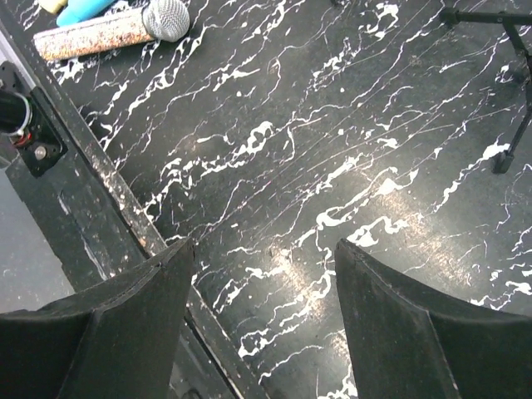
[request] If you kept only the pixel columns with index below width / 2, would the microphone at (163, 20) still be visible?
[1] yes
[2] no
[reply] 1
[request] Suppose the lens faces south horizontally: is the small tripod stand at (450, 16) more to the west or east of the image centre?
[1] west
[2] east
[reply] 1
